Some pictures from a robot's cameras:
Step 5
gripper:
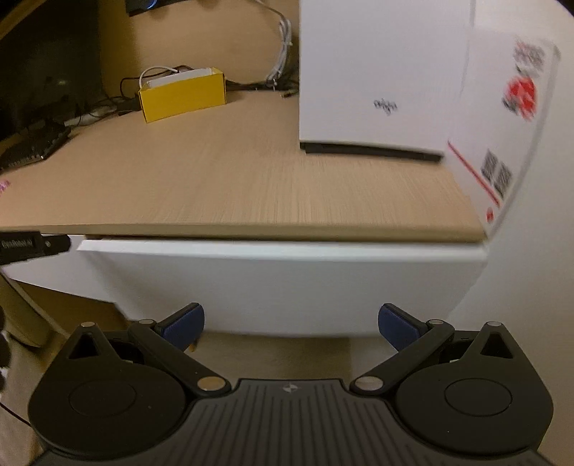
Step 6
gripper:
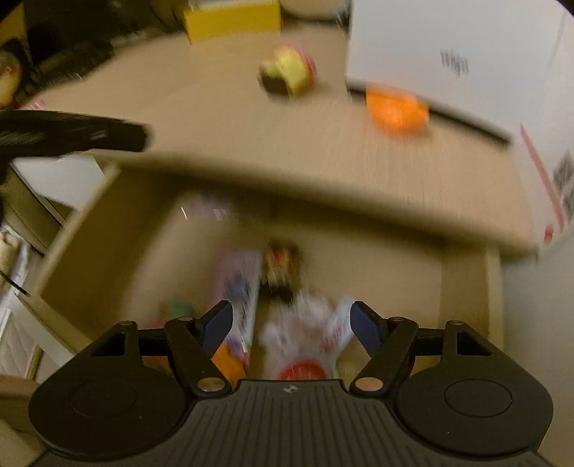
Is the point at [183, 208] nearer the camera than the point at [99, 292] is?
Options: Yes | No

No

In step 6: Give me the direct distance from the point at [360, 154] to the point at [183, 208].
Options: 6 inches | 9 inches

9 inches

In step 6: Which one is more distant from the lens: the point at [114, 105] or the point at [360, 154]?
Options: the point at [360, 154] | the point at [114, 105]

the point at [114, 105]

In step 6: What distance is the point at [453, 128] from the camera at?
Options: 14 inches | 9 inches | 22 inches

9 inches

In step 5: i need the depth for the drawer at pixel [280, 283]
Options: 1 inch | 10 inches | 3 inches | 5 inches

10 inches

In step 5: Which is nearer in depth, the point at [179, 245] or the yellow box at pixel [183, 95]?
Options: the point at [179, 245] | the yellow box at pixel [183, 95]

the point at [179, 245]

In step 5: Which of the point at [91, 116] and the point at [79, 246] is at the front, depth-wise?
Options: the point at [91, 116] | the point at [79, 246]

the point at [79, 246]

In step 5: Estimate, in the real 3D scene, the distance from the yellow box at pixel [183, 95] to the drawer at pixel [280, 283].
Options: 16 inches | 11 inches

16 inches

